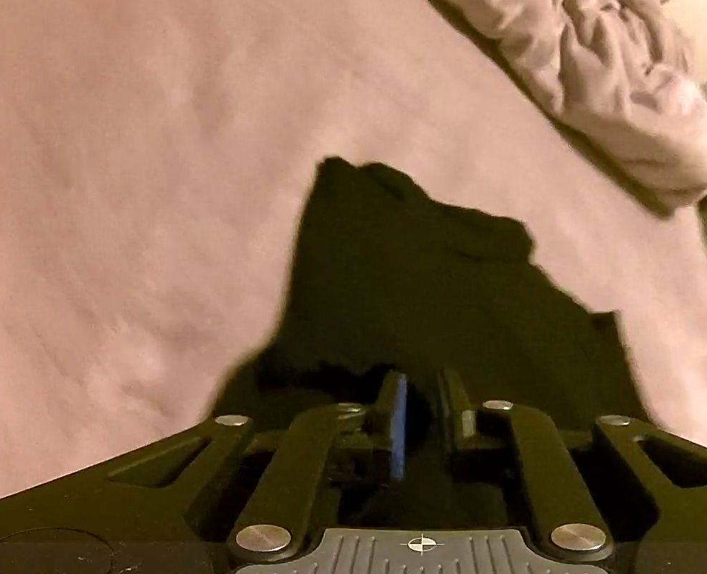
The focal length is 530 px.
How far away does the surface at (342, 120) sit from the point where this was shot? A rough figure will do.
0.37 m.
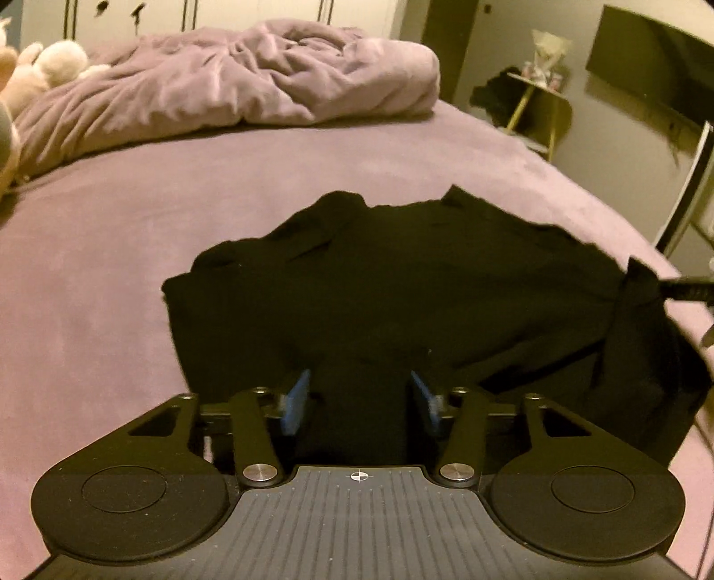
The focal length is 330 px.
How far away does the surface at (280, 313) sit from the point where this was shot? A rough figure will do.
0.20 m.
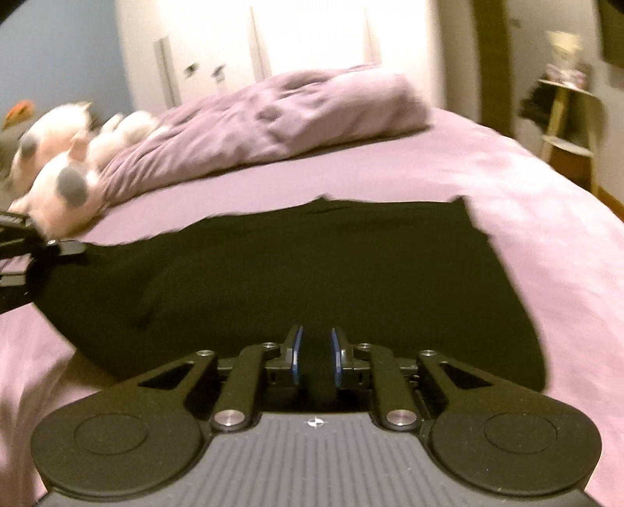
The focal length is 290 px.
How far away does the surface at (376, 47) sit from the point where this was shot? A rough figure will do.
1.63 m.
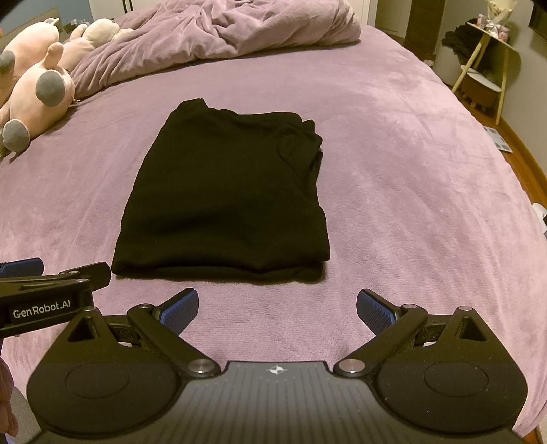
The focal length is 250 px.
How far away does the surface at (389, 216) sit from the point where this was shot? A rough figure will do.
0.27 m.
